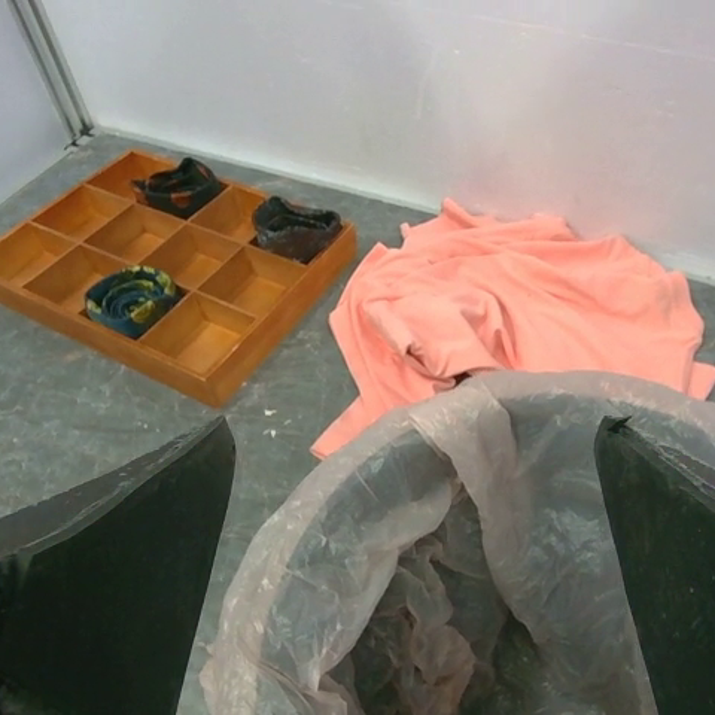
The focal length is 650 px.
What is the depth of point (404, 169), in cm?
83.1
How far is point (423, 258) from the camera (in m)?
0.724
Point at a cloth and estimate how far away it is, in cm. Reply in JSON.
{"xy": [495, 294], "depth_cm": 69.8}
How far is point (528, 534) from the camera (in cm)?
32.5
